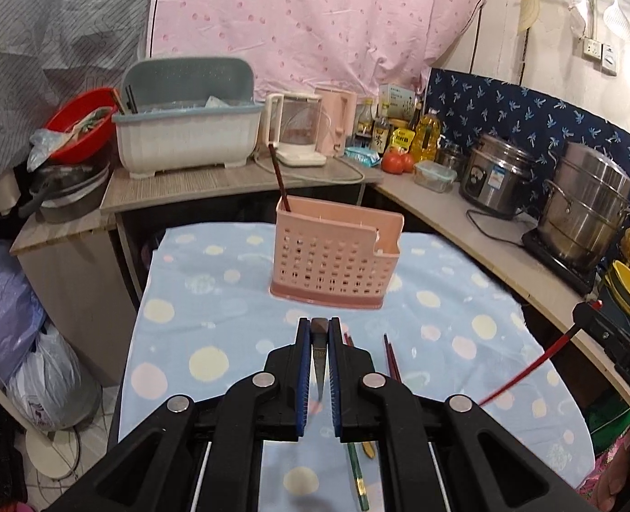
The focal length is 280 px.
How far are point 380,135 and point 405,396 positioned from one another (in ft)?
3.97

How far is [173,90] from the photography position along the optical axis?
67.1 centimetres

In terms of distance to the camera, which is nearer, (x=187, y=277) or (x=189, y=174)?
(x=187, y=277)

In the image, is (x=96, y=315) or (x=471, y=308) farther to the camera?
(x=96, y=315)

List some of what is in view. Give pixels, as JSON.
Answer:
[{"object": "brown chopstick", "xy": [320, 358]}]

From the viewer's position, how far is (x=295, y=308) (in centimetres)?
42.3

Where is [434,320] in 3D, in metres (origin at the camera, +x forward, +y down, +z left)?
(0.437, 0.110, -0.202)

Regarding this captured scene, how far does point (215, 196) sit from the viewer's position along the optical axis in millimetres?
654

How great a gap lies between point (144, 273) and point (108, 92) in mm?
601

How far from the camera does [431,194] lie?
882mm

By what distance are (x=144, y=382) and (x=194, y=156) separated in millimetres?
570

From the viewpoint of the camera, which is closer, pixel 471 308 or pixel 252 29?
pixel 471 308

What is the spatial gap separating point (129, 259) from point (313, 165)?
60.4 cm

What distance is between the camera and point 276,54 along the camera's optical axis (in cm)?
79.2

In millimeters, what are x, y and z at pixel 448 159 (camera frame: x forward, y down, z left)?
(1054, -413, -570)

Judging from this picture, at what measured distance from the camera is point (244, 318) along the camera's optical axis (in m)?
0.39

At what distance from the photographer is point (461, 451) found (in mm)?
43

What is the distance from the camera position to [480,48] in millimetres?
918
